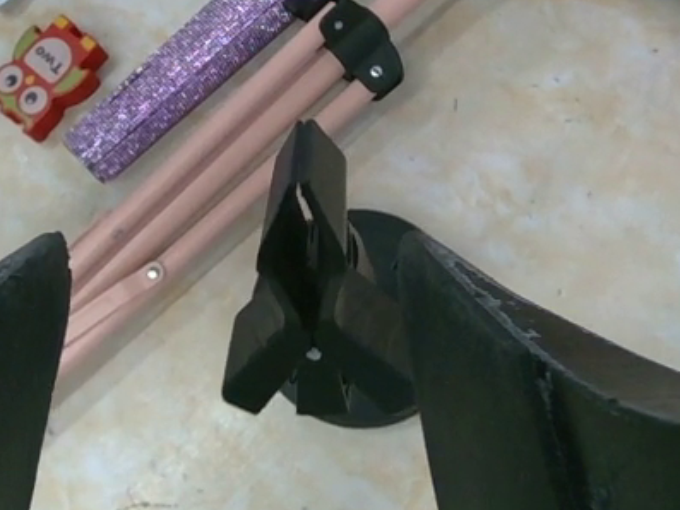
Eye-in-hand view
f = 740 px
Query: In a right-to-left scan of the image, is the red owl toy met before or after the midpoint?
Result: after
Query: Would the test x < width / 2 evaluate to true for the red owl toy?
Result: yes
